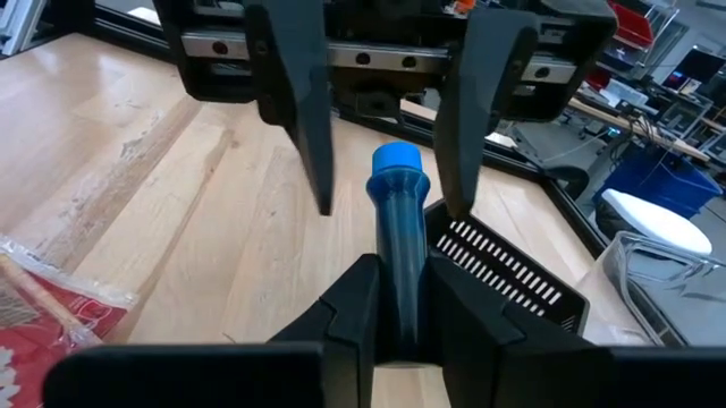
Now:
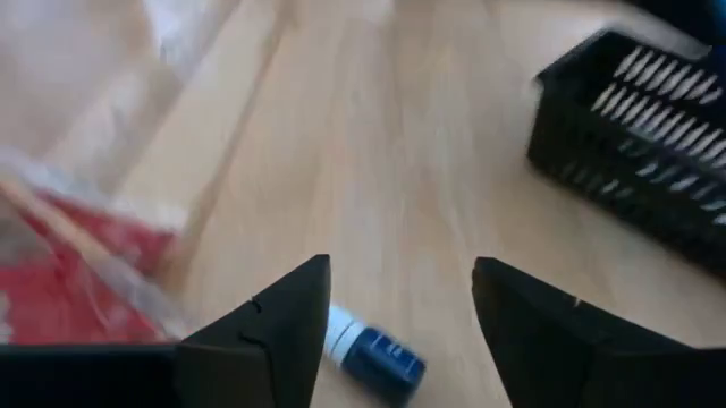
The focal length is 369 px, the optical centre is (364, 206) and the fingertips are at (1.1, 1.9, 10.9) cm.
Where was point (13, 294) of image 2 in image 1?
[15, 347]
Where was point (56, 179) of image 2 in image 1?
[30, 256]
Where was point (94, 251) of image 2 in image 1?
[69, 319]
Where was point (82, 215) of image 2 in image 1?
[57, 290]
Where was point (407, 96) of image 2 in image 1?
[311, 218]
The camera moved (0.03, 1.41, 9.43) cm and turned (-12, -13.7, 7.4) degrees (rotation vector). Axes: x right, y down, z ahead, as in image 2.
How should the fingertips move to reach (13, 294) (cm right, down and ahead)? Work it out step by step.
Same point in image 1: (15, 347)
Lens distortion: small
Corrected for the turn = (15, 347) rotated by (12, 13.7, -7.4) degrees = (178, 278)
Shift in x = 178 - 13 = 165 px
Pixels from centre = 178 - 364 = -186 px
Depth = (focal length * move right - pixels from centre * move ahead) / shift = (369 * 0.03 - (-186) * 9.43) / 165 = (11.07 - (-1753.98)) / 165 = 1765.05 / 165 = 10.7 cm
Right of the camera = (x - centre x) * depth / focal length = (13 - 364) * 10.7 / 369 = -10.2 cm
Down from the camera = (y - centre y) * depth / focal length = (294 - 206) * 10.7 / 369 = 2.6 cm
Offset = (right, down, depth) - fingertips = (-10.2, 2.6, 10.7) - (1.1, 1.9, 10.9) = (-11.3, 0.7, -0.2) cm
If I closed now, would that point be between the fingertips? no
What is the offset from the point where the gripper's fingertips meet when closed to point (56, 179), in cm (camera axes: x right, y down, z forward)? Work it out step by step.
Same point in image 1: (30, 256)
Lens distortion: small
Corrected for the turn = (30, 256) rotated by (12, 13.7, -7.4) degrees = (170, 207)
Shift in x = 170 - 56 = 114 px
Pixels from centre = 170 - 364 = -194 px
Depth = (focal length * move right - pixels from centre * move ahead) / shift = (369 * 0.03 - (-194) * 9.43) / 114 = (11.07 - (-1829.42)) / 114 = 1840.49 / 114 = 16.1 cm
Right of the camera ~ -13.6 cm
Down from the camera ~ -1.2 cm
Offset = (right, down, depth) - fingertips = (-13.6, -1.2, 16.1) - (1.1, 1.9, 10.9) = (-14.7, -3.1, 5.2) cm
If I closed now, would that point be between the fingertips? no
